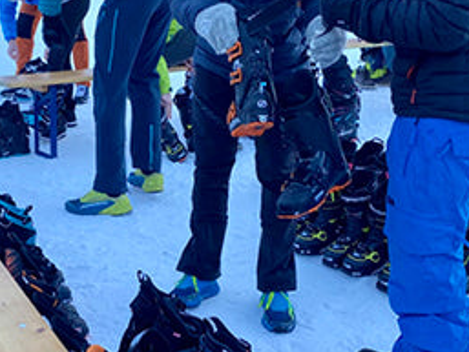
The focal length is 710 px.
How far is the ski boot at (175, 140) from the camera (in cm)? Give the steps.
Opposite edges: (161, 121), (185, 160)
Physical size: about 34.4 cm
Size in pixels = sqrt((185 - 161)^2 + (160 - 121)^2) = 46 px
Depth = focal length * physical size / size in pixels = 710 * 34.4 / 46 = 531.0 cm
